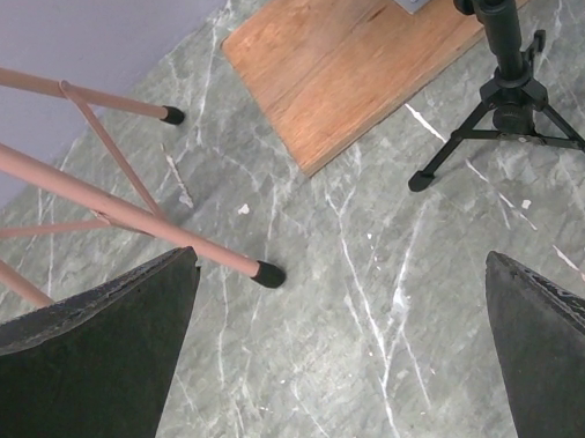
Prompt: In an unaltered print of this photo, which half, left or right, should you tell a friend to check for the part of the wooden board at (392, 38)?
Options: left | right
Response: right

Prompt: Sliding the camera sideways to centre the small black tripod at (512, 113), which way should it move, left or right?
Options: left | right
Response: right

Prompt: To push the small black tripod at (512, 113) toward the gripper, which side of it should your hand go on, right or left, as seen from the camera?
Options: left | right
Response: right

